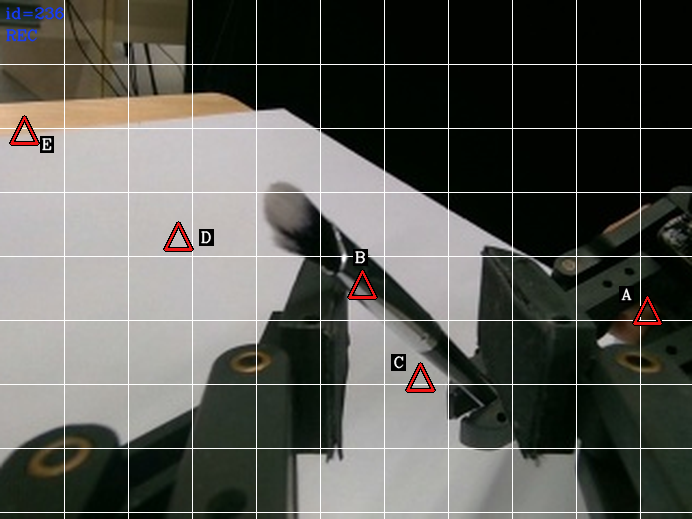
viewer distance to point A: 175 mm
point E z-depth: 415 mm
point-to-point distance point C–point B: 230 mm
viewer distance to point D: 330 mm
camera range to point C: 289 mm
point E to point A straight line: 479 mm
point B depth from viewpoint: 74 mm
